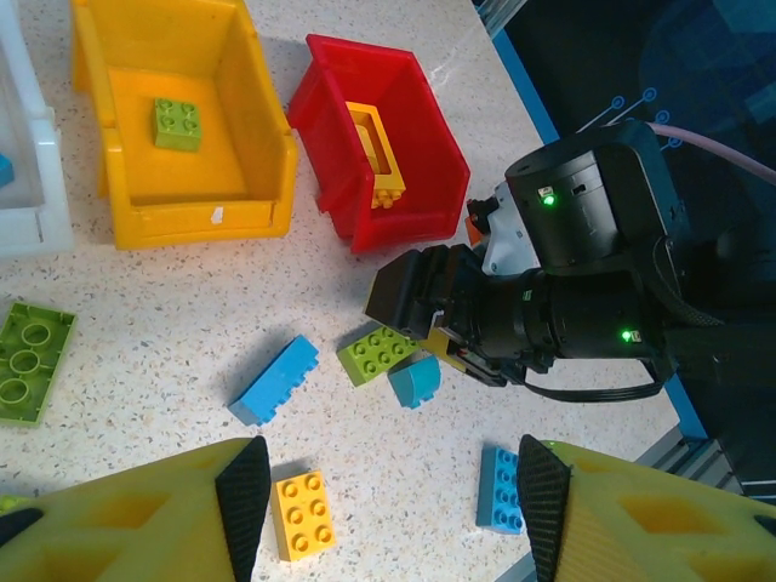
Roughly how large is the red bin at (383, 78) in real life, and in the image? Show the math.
Physical size ≈ 18.5 cm
Opposite edges: (342, 40), (412, 241)
Apparent size = sqrt((412 - 342)^2 + (241 - 40)^2) = 213 px
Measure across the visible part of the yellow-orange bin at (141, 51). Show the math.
Physical size ≈ 12.0 cm
Opposite edges: (100, 125), (281, 108)
Apparent size = sqrt((281 - 100)^2 + (125 - 108)^2) = 182 px
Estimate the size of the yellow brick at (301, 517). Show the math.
Physical size ≈ 4.6 cm
Opposite edges: (294, 478), (309, 554)
Apparent size = sqrt((309 - 294)^2 + (554 - 478)^2) = 77 px
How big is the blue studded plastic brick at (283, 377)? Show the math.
Physical size ≈ 6.8 cm
Opposite edges: (242, 421), (313, 347)
Apparent size = sqrt((313 - 242)^2 + (421 - 347)^2) = 103 px
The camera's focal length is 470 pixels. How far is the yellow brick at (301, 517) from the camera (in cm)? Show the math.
Distance = focal length * physical size / apparent size = 470 * 4.6 / 77 = 28.1 cm
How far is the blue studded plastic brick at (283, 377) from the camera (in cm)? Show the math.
Distance = focal length * physical size / apparent size = 470 * 6.8 / 103 = 31.0 cm
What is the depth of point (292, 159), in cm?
33.6
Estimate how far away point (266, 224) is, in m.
0.349
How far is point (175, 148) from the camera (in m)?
0.368
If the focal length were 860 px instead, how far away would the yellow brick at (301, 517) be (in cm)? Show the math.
Distance = focal length * physical size / apparent size = 860 * 4.6 / 77 = 51.4 cm
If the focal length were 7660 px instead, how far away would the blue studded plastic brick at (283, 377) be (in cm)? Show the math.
Distance = focal length * physical size / apparent size = 7660 * 6.8 / 103 = 505.7 cm
